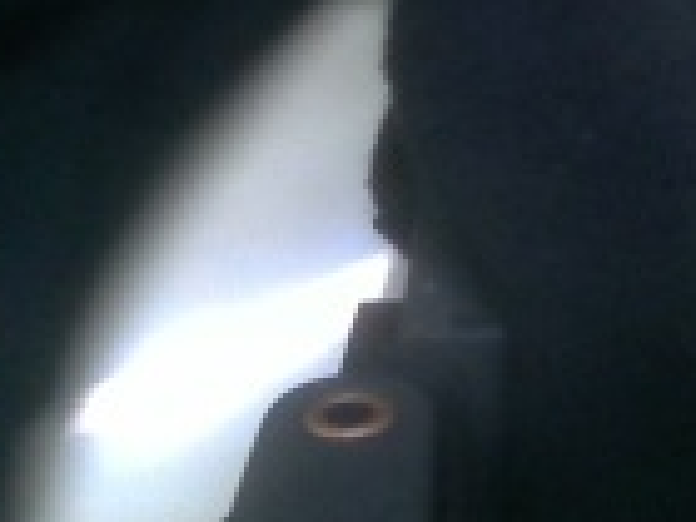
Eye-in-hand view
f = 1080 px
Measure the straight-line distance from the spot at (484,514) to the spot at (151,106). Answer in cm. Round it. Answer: ~10 centimeters
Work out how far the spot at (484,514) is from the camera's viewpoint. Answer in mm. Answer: Maybe 84 millimeters.
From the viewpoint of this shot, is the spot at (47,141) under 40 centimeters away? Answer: yep
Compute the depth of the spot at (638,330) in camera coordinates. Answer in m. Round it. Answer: Depth: 0.08 meters.
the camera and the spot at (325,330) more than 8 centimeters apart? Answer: yep
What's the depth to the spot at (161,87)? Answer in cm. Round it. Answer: It's about 17 centimeters away.
